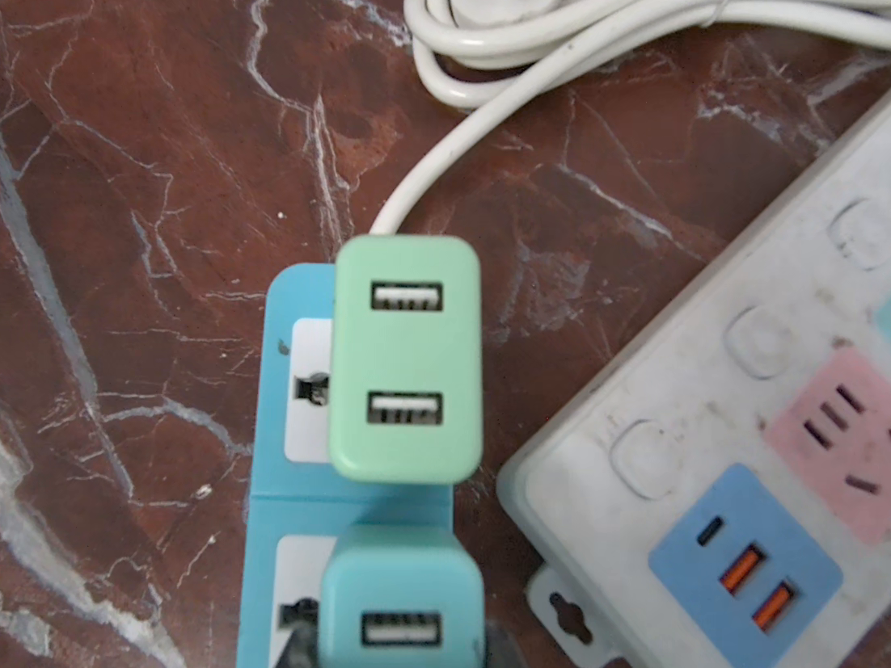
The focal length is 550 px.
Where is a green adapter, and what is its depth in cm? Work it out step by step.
Pixel: (405, 415)
Edges: (405, 235), (405, 482)
Span in pixels = 482 - 235 = 247 px
Actual span ≈ 4.0 cm
Distance = focal length * actual span / span in pixels = 550 * 4.0 / 247 = 8.9 cm
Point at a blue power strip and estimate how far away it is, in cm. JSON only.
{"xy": [302, 500], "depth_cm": 13.0}
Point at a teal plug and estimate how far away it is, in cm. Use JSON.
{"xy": [399, 634], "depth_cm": 8.4}
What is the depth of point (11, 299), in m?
0.174
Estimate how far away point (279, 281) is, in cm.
14.2
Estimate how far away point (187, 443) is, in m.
0.164
